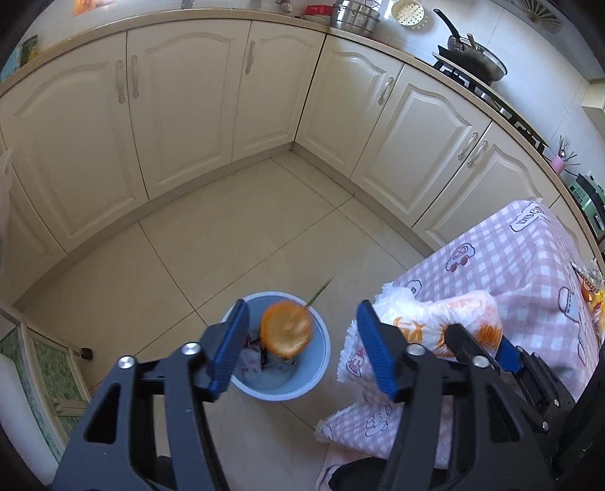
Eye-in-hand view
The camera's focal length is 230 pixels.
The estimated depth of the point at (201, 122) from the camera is 74.2 cm.
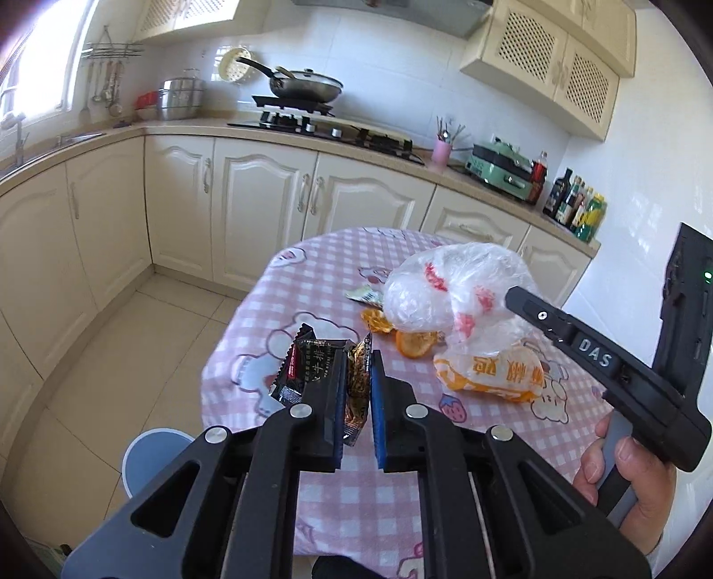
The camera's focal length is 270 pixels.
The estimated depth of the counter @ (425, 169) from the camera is 83.4 cm.
